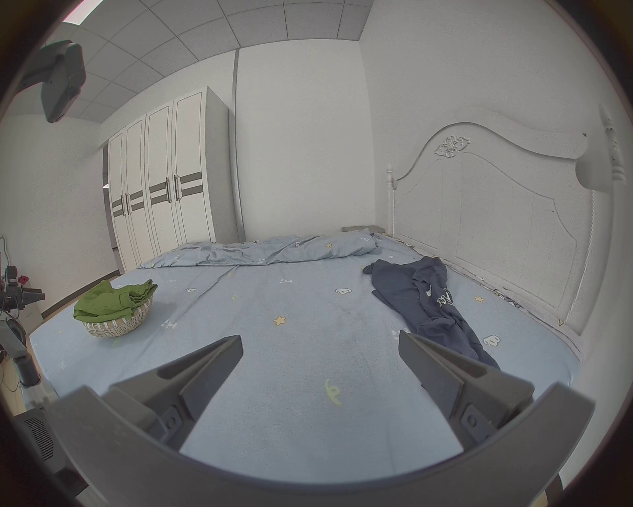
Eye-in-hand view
**Which is at less depth: pixel (403,293) or pixel (403,259)?**
pixel (403,293)

**From the camera's point of view, which is nearer: pixel (368,389) or pixel (396,206)?**
pixel (368,389)

**From the camera's point of view, is pixel (296,158) more than 8.7 feet away? (yes/no)**
no

**Tell me the distance between the camera and pixel (313,199). In feet, please. Number only.**
6.0

